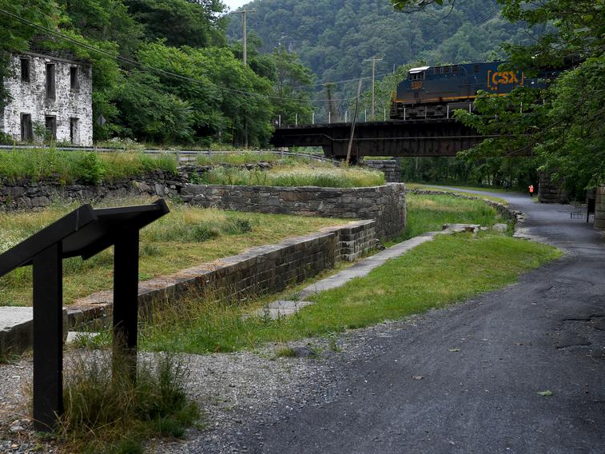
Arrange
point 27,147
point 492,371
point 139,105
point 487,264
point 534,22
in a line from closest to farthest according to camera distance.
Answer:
point 492,371
point 534,22
point 487,264
point 27,147
point 139,105

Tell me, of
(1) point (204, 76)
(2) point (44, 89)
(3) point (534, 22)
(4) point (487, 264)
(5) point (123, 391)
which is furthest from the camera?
(1) point (204, 76)

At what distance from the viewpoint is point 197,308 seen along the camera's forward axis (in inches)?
354

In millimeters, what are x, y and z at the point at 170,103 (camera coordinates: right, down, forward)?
(-8255, -7728, 40006)

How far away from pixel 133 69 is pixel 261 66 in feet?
81.5

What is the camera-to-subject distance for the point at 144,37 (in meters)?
53.1

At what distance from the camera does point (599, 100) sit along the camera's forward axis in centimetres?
1042

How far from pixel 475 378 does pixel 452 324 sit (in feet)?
9.42

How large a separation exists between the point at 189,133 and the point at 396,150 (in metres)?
13.3

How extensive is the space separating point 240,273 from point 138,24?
146ft

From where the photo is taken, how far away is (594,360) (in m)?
7.08

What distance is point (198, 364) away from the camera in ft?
19.9

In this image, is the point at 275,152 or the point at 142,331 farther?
the point at 275,152

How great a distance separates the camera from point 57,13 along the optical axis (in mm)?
33398

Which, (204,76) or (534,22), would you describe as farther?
(204,76)

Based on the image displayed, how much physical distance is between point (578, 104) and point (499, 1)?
7.17 feet

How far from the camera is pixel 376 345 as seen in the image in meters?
7.41

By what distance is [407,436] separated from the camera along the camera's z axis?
4620mm

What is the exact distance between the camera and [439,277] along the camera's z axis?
1324cm

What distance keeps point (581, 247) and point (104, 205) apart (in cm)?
1530

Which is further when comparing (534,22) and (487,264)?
(487,264)

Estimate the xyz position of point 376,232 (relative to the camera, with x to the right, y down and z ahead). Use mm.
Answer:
(2380, 169, 20711)

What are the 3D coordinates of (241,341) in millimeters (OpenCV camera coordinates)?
(-688, 1298, 7236)
